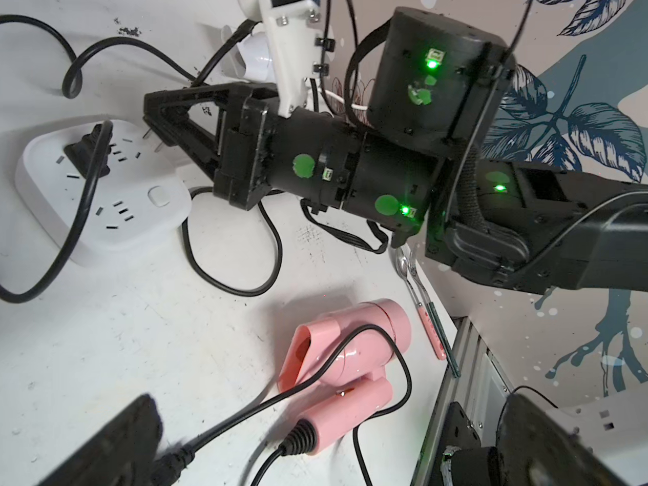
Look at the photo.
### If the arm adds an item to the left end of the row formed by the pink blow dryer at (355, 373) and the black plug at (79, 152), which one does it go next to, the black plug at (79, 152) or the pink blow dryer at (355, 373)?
the black plug

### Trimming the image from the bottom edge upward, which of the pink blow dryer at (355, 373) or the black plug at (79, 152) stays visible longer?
the black plug

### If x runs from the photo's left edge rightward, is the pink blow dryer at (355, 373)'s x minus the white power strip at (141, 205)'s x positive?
yes

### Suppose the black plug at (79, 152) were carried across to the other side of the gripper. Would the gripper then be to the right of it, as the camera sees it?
no

